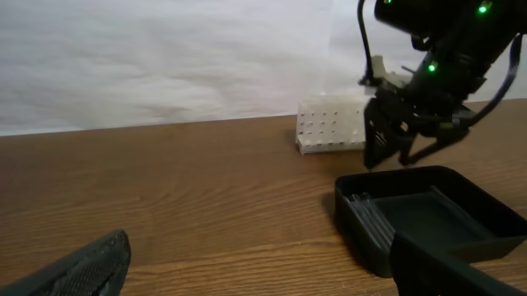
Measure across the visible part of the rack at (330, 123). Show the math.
True span ≈ 10.5 cm
Opposite edges: (331, 94), (333, 150)
Span in pixels = √((333 − 331)² + (150 − 94)²) = 56 px
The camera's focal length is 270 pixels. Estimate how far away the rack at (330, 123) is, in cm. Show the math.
Depth = focal length × true span / span in pixels = 270 × 10.5 / 56 = 50.6 cm
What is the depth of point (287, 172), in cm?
44.8
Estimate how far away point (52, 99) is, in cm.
55.5
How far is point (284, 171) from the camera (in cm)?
45.0
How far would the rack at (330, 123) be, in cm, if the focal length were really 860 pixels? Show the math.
Depth = focal length × true span / span in pixels = 860 × 10.5 / 56 = 161.2 cm
